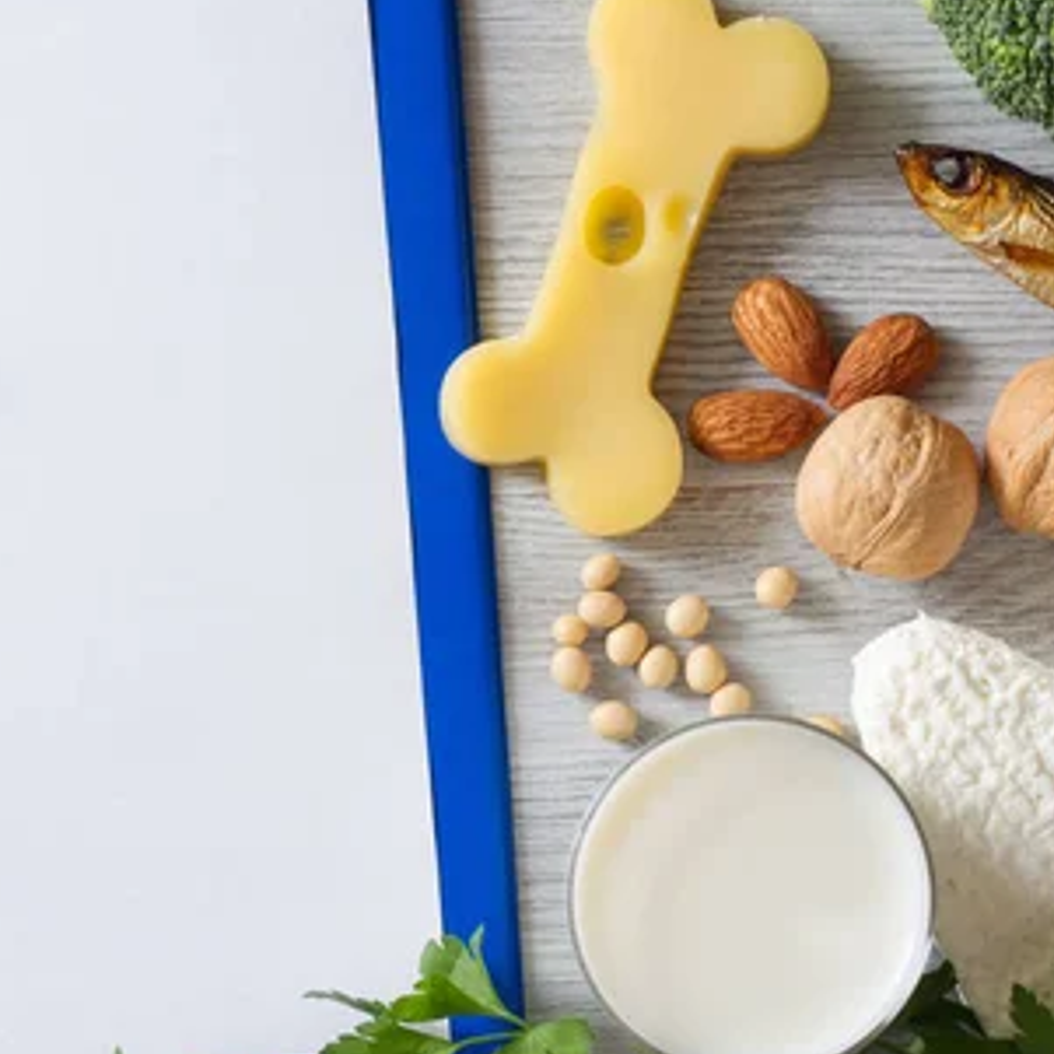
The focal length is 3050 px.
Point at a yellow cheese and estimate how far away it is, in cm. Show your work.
Location: (632, 246)
Edge pixels: (548, 484), (709, 1)
Apparent span = √((709 - 548)² + (484 - 1)²) = 509 px
True span ≈ 8.8 cm
Depth = focal length × true span / apparent span = 3050 × 8.8 / 509 = 52.7 cm
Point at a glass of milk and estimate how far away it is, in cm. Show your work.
Location: (751, 898)
Edge pixels: (625, 768), (880, 1031)
Apparent span = √((880 - 625)² + (1031 - 768)²) = 366 px
True span ≈ 5.9 cm
Depth = focal length × true span / apparent span = 3050 × 5.9 / 366 = 49.2 cm
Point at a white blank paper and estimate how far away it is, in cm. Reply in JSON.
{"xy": [12, 467], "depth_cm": 53.3}
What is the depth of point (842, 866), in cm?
49.4
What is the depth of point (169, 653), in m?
0.53
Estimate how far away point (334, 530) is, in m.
0.53
